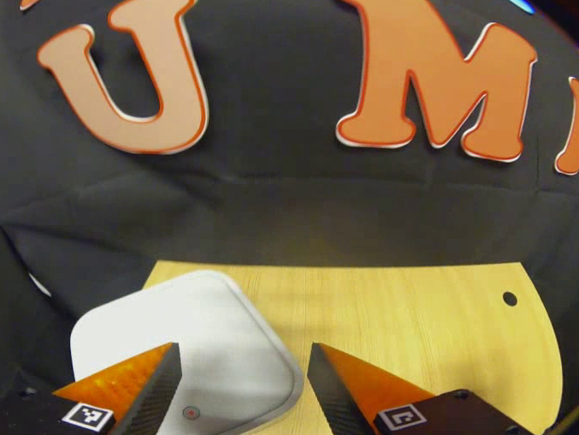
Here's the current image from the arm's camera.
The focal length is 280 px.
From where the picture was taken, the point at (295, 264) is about 66.6 centimetres away.
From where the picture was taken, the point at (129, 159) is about 43.2 centimetres away.
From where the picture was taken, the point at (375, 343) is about 52.8 centimetres away.
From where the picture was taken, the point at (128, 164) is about 43.9 centimetres away.
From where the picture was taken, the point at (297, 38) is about 29.9 centimetres away.
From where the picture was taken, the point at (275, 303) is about 61.7 centimetres away.
